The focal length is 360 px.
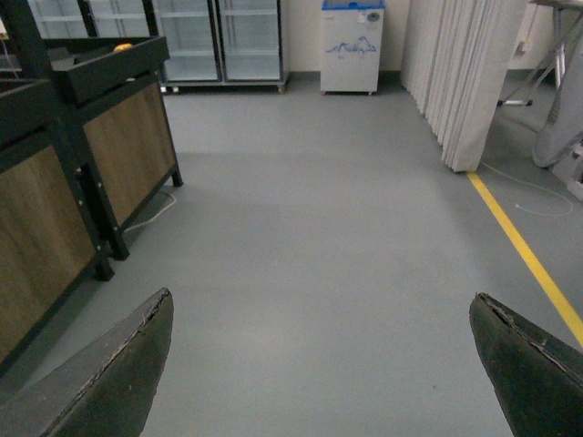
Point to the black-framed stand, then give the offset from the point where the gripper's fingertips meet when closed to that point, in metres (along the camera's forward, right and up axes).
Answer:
(81, 155), offset (1.063, -0.687, 0.242)

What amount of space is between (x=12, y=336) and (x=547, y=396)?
1.177 metres

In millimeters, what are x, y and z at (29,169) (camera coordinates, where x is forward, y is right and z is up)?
(985, -719, 146)

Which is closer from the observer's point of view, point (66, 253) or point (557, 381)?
point (557, 381)

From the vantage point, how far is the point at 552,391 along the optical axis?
72 mm

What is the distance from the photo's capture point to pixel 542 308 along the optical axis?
3.648ft

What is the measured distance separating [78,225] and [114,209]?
0.592 ft

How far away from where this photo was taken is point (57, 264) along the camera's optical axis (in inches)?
42.73

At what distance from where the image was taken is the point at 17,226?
940mm

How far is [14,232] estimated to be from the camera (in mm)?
930

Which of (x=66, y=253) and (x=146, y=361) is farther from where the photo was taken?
(x=66, y=253)

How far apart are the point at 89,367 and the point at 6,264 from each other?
108.5 centimetres

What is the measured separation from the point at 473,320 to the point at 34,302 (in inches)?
46.89

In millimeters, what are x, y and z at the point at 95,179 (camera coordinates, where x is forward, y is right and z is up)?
(1211, -661, 145)

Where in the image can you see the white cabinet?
(350, 41)

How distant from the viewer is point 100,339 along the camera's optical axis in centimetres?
7.5

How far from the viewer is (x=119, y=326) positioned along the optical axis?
0.079 meters

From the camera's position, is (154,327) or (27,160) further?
(27,160)

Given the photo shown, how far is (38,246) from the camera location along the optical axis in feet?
3.311
